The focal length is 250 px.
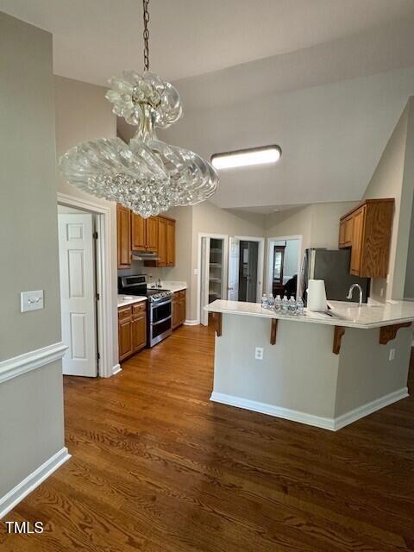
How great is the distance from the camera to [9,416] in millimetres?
1518

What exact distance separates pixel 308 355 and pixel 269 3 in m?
2.48

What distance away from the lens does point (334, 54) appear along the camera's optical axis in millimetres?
2293

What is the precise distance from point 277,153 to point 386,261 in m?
1.97

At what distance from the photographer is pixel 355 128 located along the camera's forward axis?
10.7ft

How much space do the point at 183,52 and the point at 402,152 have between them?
107 inches

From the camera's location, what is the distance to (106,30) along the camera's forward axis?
5.19 ft

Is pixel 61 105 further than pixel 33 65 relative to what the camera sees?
Yes

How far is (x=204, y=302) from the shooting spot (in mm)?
5590

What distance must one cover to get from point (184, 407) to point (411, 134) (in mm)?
3875

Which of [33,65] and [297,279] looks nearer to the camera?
[33,65]

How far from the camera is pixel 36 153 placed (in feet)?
5.19

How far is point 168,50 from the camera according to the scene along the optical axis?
1.75 metres

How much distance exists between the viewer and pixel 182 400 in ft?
8.72

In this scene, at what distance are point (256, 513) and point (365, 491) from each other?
0.76 metres

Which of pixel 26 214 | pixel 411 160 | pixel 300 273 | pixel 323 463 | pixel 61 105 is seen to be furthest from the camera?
pixel 300 273

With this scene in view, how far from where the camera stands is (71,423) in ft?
7.48

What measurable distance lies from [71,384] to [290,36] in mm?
3765

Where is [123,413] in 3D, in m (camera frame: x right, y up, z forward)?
(-0.80, -1.32, 2.43)

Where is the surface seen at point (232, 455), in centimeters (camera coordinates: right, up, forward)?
(19, -138, 193)

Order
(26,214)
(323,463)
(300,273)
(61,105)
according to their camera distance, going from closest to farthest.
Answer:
1. (26,214)
2. (323,463)
3. (61,105)
4. (300,273)

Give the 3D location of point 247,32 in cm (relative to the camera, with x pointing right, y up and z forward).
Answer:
(26, 152, 157)

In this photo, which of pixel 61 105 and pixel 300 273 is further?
pixel 300 273
